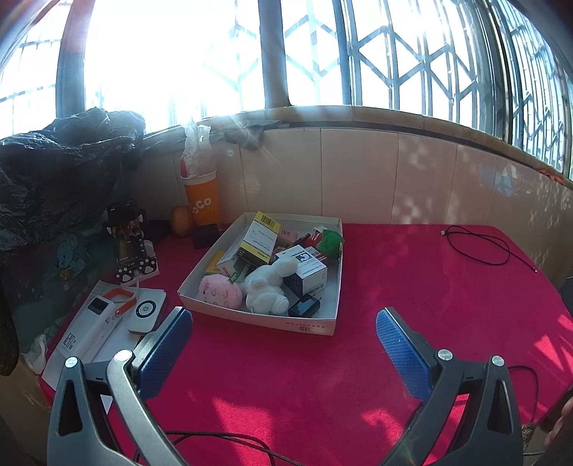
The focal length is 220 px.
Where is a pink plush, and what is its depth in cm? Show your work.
Pixel: (220, 292)
Edge pixels: (217, 306), (225, 276)
Span in the image = √((225 − 217)² + (306 − 276)²) = 31 px
True span ≈ 4.7 cm
Distance = focal length × true span ÷ span in the image = 220 × 4.7 ÷ 31 = 33.4 cm
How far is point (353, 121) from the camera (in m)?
0.475
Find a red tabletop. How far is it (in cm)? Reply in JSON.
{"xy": [412, 287], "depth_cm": 35.6}
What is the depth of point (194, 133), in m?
0.400
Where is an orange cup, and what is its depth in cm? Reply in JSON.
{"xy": [202, 204], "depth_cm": 49.3}
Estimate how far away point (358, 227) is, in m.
0.559
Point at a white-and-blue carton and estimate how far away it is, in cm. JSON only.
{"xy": [308, 267], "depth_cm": 35.1}
